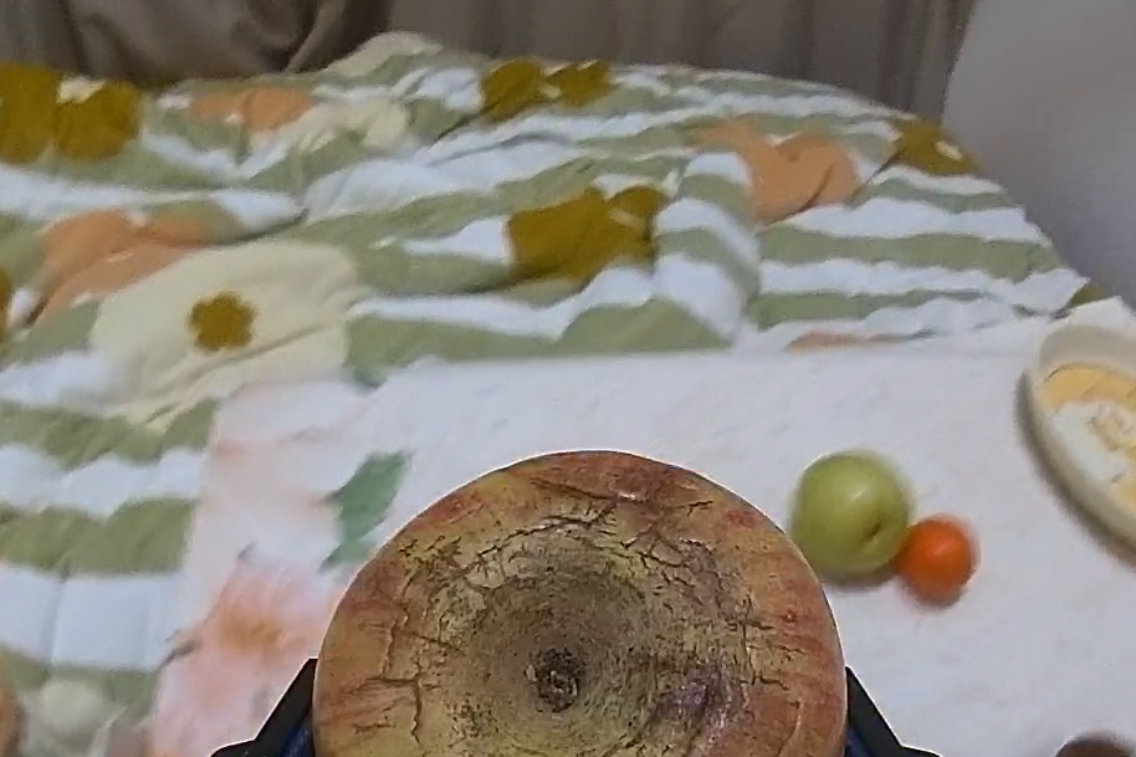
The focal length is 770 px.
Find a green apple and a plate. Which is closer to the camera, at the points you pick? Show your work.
Green apple: pixel (852, 507), depth ≈ 30.7 cm
Plate: pixel (1129, 429), depth ≈ 41.0 cm
Compare the depths: 30.7 < 41.0
Answer: green apple
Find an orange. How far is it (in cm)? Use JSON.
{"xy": [942, 552], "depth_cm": 31.2}
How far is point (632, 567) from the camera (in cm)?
8.7
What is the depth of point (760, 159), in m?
0.922
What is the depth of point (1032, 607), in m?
0.328
